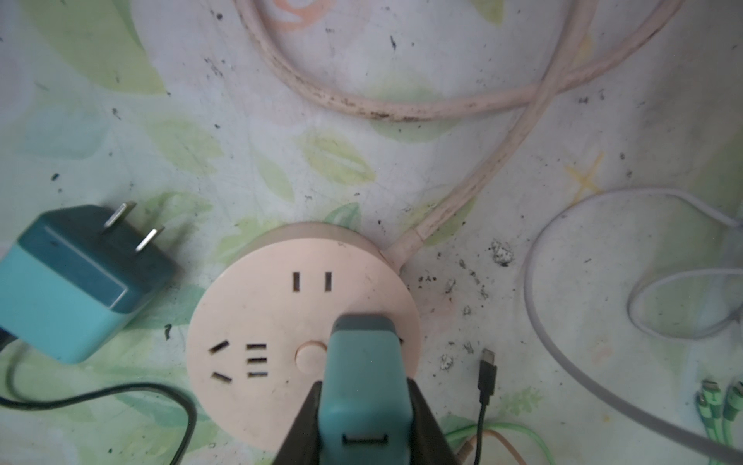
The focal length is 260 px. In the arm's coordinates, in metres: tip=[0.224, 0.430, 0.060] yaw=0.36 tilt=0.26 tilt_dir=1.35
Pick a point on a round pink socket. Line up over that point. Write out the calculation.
Round pink socket: at (281, 322)
Spot straight below the gripper: (347, 318)
Error right in the picture ≈ -0.029 m
Error up in the picture ≈ 0.020 m
Picture right, in the arm's axes = (cos(yaw), sin(yaw)) = (cos(0.36), sin(0.36)) = (0.936, 0.352)
Picture up, in the arm's axes = (-sin(yaw), cos(yaw)) = (-0.352, 0.936)
Move = error right × picture right + error up × picture up = -0.029 × (0.936, 0.352) + 0.020 × (-0.352, 0.936) = (-0.034, 0.009) m
New position = tip + move = (0.224, 0.430) + (-0.034, 0.009) = (0.190, 0.439) m
Distance to move = √((-0.034)² + 0.009²) = 0.035 m
Lined up to begin with (within 0.02 m)? 0.035 ≥ 0.02, so no
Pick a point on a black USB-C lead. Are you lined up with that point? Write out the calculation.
Black USB-C lead: at (487, 374)
Spot straight below the gripper: (347, 318)
Error right in the picture ≈ 0.084 m
Error up in the picture ≈ -0.038 m
Picture right, in the arm's axes = (cos(yaw), sin(yaw)) = (cos(0.36), sin(0.36)) = (0.936, 0.352)
Picture up, in the arm's axes = (-sin(yaw), cos(yaw)) = (-0.352, 0.936)
Move = error right × picture right + error up × picture up = 0.084 × (0.936, 0.352) + (-0.038) × (-0.352, 0.936) = (0.092, -0.006) m
New position = tip + move = (0.224, 0.430) + (0.092, -0.006) = (0.316, 0.424) m
Distance to move = √(0.092² + (-0.006)²) = 0.092 m
Lined up (within 0.02 m)? 0.092 ≥ 0.02, so no
